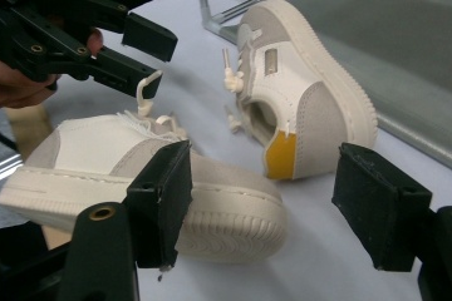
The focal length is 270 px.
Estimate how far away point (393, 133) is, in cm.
20.7
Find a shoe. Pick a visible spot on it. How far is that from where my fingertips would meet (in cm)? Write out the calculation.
Where the fingertips would meet: pixel (258, 166), depth ≈ 11.2 cm
Shoe: pixel (306, 109), depth ≈ 15.5 cm
Ahead = object depth − fingertip depth = 15.5 − 11.2 = 4.3 cm
Right of the fingertips ≈ 3.1 cm
Down from the fingertips ≈ -3.0 cm
Straight-line distance = √(ahead² + right² + down²) = √(4.3² + 3.1² + (-3.0)²) = 6.1 cm
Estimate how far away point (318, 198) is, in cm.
18.3
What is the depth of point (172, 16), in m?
0.372
